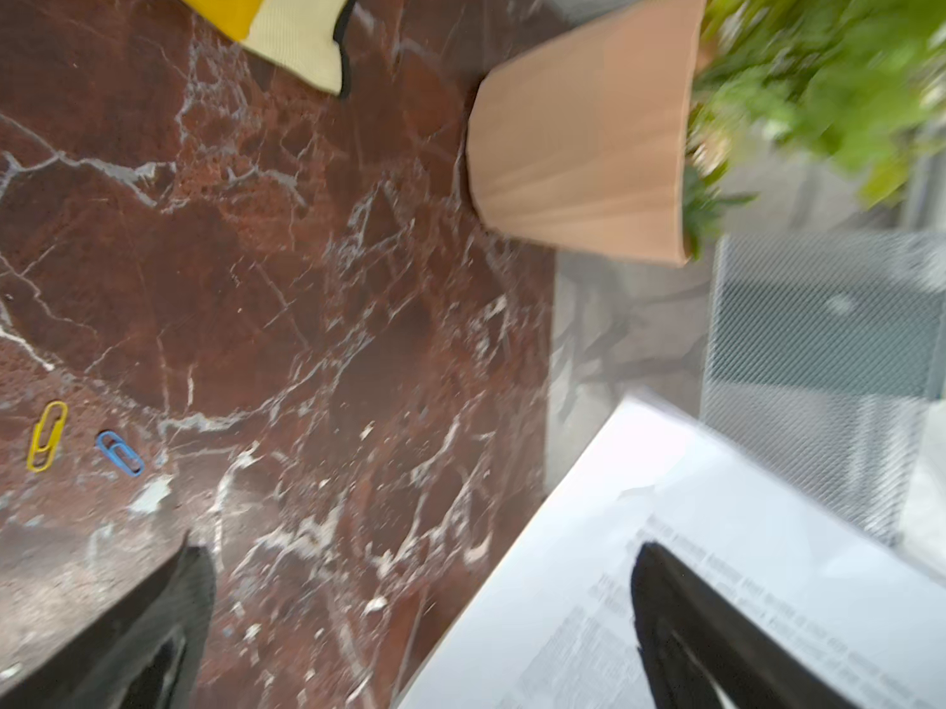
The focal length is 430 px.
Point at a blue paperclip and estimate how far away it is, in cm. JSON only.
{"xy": [109, 443], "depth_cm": 20.4}
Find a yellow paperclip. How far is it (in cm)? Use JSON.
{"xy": [37, 448], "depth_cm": 18.2}
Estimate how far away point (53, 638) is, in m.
0.19
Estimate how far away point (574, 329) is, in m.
0.71
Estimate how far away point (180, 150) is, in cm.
21.3
